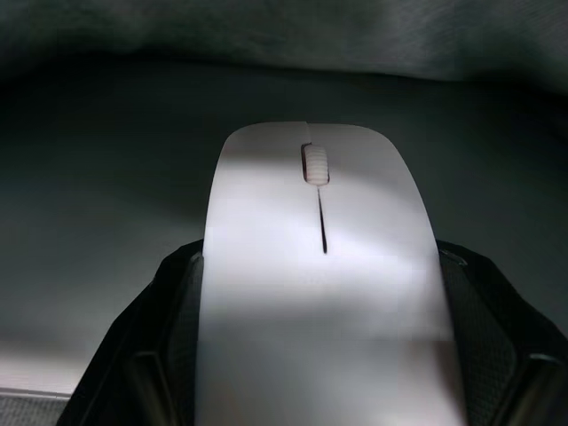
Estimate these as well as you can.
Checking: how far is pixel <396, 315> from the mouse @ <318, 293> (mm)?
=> 17 millimetres
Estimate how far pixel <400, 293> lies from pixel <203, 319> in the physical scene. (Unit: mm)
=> 42 millimetres
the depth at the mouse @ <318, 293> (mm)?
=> 74 millimetres
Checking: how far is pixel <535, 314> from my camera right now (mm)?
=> 63 millimetres
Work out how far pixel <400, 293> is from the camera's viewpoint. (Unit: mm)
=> 75 millimetres
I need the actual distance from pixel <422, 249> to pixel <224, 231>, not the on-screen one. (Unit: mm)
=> 46 millimetres
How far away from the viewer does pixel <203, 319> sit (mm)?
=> 71 millimetres
